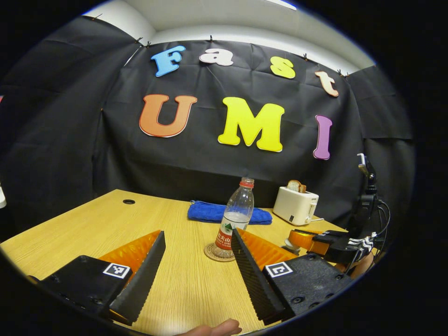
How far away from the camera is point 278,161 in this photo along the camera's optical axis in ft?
2.38

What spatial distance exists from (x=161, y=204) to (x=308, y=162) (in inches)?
31.00

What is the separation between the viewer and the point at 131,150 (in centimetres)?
61.8

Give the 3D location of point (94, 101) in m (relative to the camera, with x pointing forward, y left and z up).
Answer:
(0.481, 0.646, 0.407)

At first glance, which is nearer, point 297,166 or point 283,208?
point 283,208

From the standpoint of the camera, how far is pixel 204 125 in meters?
0.68

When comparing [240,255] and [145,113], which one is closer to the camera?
[240,255]

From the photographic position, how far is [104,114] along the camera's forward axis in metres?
0.56

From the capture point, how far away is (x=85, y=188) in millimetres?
505

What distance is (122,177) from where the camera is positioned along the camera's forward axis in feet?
2.07

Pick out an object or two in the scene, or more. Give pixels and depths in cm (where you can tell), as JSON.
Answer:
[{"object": "white toaster", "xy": [295, 206], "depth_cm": 55.4}, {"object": "round coaster", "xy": [216, 255], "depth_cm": 27.8}, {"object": "table", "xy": [99, 223], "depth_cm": 27.2}, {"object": "clear water bottle", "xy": [237, 218]}]

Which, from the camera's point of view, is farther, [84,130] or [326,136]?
[326,136]

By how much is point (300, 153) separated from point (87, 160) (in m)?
1.11

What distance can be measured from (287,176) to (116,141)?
90.6 centimetres

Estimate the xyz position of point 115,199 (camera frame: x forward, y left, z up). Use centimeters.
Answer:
(47.9, 43.7, -14.7)

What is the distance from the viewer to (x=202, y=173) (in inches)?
26.19

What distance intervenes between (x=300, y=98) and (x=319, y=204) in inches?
28.95

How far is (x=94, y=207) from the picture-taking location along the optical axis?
13.75 inches
